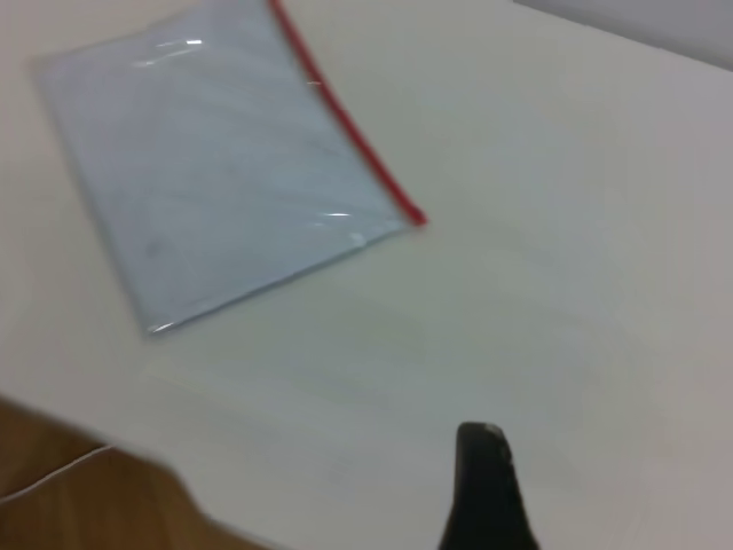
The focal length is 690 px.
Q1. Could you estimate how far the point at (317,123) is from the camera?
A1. Its depth is about 62.9 cm.

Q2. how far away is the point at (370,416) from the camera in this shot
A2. The point at (370,416) sits about 48.7 cm away.

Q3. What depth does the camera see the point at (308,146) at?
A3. Depth: 61.4 cm.

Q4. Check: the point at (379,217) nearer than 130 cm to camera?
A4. Yes

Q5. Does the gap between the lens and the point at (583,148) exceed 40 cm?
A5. Yes

